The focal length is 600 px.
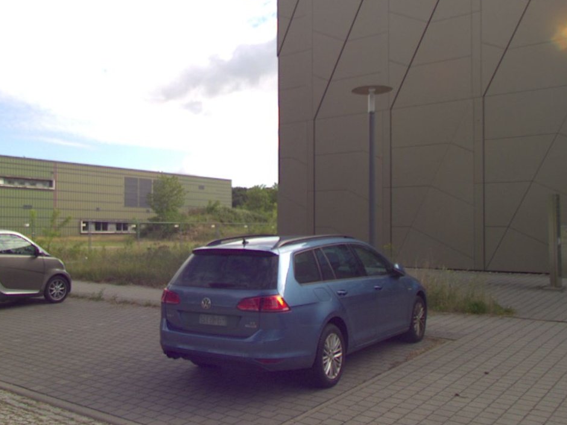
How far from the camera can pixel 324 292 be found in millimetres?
6108

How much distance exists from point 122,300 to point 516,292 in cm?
832

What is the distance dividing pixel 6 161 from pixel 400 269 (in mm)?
71256

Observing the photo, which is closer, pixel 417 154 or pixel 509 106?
pixel 509 106

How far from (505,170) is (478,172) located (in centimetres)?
71

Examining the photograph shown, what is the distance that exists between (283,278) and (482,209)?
45.2ft

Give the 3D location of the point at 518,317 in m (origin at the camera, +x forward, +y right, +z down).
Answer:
(10.26, 3.66, 1.64)

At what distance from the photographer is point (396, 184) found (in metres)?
19.6

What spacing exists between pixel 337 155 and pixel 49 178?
6276 cm

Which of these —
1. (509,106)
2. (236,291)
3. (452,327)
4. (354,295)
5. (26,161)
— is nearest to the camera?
(236,291)

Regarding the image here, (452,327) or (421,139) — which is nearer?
(452,327)

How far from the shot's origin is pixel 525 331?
9034 mm

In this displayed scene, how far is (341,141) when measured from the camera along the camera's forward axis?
20650 mm

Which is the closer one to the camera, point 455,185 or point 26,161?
point 455,185

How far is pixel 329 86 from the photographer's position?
68.8 feet

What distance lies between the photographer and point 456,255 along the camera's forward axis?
18548 millimetres

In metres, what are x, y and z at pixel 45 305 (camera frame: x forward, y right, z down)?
(11.80, -4.89, 1.87)

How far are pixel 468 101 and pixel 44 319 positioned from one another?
13.6 metres

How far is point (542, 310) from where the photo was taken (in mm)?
11160

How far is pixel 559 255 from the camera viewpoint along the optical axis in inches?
675

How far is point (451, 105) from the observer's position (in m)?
18.8

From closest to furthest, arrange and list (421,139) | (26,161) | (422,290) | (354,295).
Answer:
1. (354,295)
2. (422,290)
3. (421,139)
4. (26,161)

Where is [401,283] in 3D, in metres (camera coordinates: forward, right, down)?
(7.81, 1.43, 0.86)
